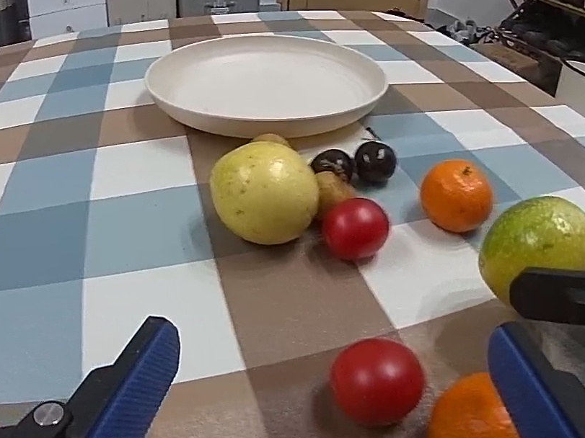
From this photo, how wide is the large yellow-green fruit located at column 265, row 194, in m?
It's about 0.060 m across.
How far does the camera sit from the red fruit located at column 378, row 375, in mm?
I'd say 169 mm.
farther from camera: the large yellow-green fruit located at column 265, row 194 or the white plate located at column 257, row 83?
The farther one is the white plate.
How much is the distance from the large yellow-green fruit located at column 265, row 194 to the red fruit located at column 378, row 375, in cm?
About 11.8 cm apart.
